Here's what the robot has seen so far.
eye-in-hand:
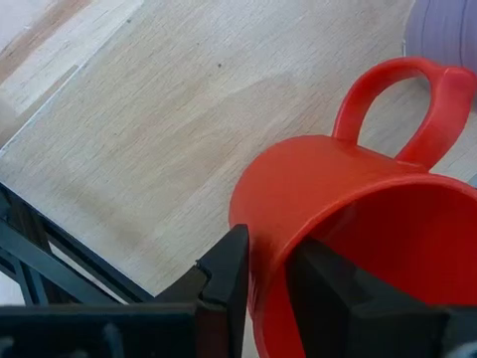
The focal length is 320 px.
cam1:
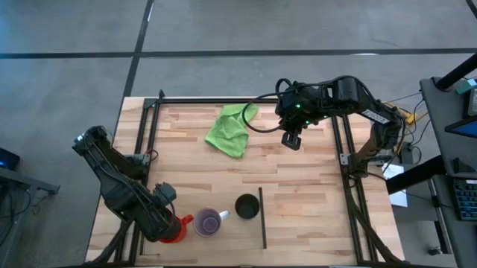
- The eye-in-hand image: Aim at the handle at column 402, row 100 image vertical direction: up
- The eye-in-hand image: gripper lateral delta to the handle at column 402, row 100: right: 8.1 centimetres
